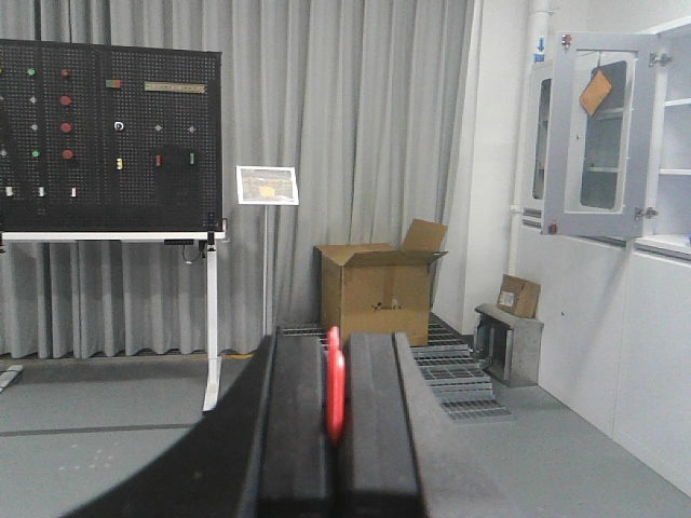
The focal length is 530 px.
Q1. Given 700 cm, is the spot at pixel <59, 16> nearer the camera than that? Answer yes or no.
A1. Yes

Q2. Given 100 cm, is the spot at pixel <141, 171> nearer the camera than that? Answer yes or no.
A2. No

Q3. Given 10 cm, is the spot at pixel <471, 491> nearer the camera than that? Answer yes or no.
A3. Yes

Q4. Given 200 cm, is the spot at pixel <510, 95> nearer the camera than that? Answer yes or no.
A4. No

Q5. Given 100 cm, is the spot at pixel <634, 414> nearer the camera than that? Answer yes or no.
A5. No

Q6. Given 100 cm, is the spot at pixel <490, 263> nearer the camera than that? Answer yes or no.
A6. No

